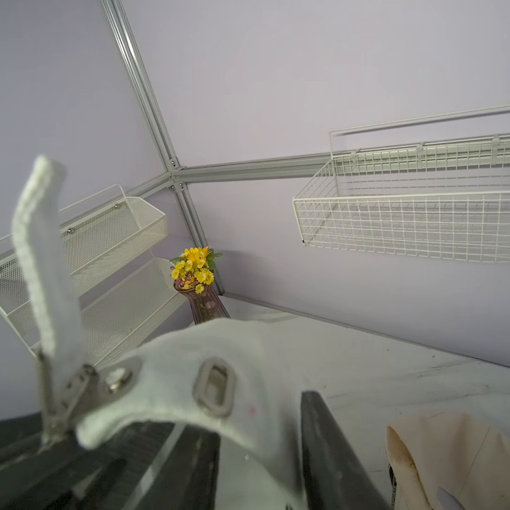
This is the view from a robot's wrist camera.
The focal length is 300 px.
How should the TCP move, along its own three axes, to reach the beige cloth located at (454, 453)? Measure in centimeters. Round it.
right by 25, down by 31, forward by 17
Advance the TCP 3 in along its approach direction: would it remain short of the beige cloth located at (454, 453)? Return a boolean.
True
